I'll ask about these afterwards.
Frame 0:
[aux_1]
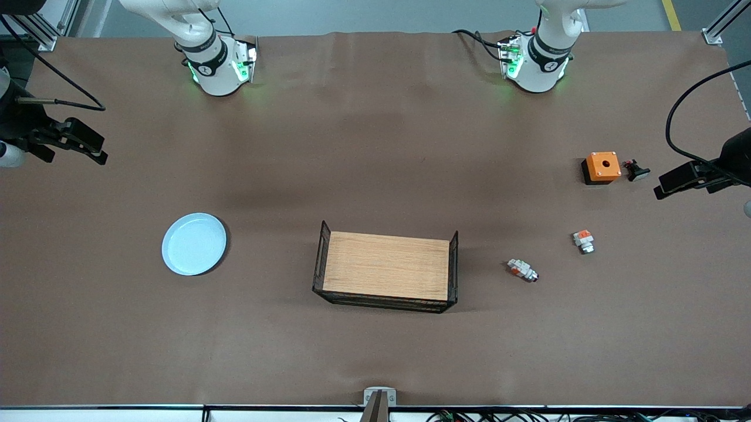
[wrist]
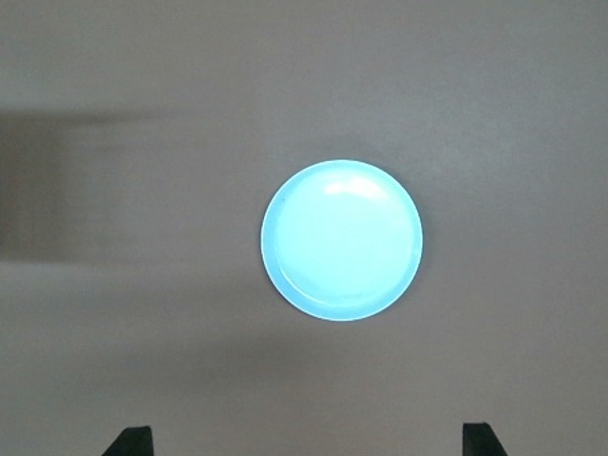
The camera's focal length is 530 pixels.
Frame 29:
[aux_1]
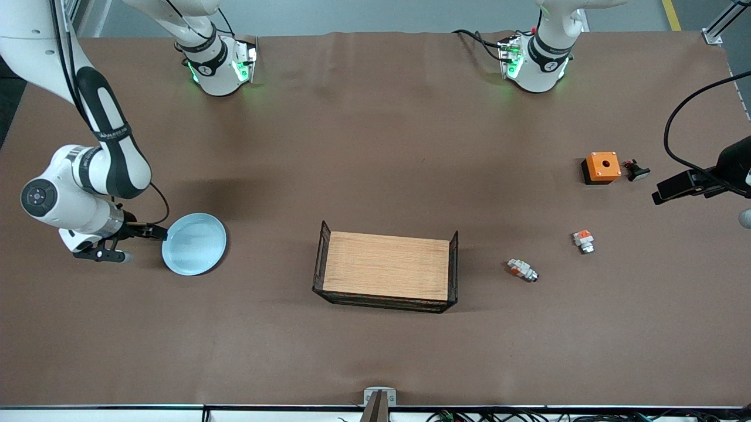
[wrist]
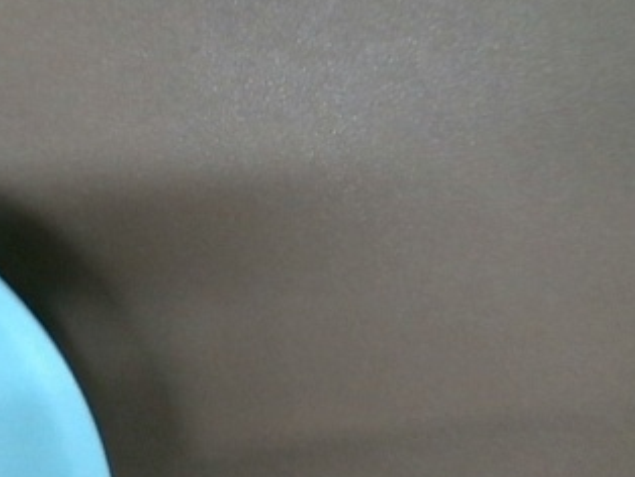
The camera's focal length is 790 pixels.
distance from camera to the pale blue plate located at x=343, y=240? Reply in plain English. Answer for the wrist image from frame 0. The camera is 0.612 m from the pale blue plate located at x=343, y=240.
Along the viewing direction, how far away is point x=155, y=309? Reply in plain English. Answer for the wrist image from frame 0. The depth is 0.631 m.
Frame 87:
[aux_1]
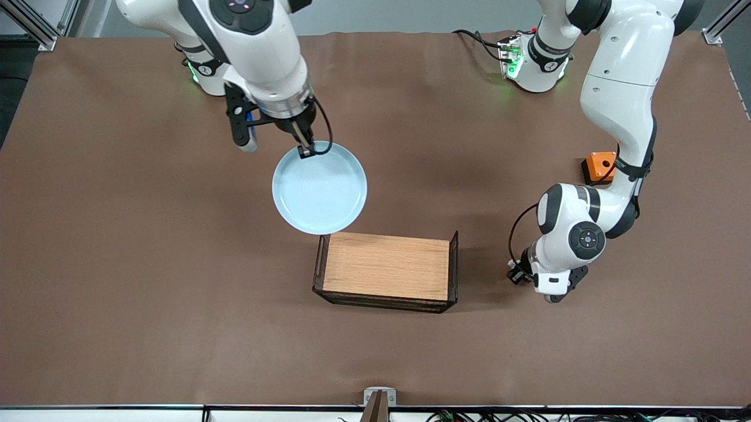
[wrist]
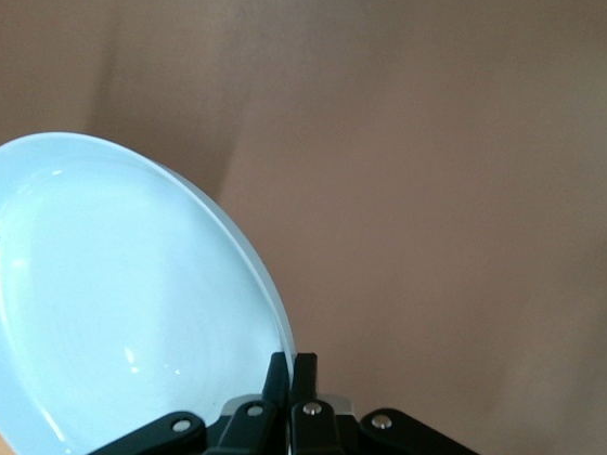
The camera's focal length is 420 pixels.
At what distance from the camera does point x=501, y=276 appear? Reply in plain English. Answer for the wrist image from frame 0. Its depth is about 0.600 m.
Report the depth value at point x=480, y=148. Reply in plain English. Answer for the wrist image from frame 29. The depth is 0.192 m.
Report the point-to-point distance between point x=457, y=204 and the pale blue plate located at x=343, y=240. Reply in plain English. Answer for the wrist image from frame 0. 0.139 m or so.
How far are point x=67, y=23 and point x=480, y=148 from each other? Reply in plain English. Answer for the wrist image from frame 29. approx 0.099 m
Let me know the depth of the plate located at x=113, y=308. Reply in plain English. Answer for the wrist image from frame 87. About 0.186 m from the camera.
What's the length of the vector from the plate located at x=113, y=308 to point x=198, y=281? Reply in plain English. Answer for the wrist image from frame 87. Looks like 0.047 m.
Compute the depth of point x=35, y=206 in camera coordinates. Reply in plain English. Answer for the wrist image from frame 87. About 0.180 m.
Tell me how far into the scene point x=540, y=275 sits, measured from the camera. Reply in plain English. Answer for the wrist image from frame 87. 0.561 m or so.
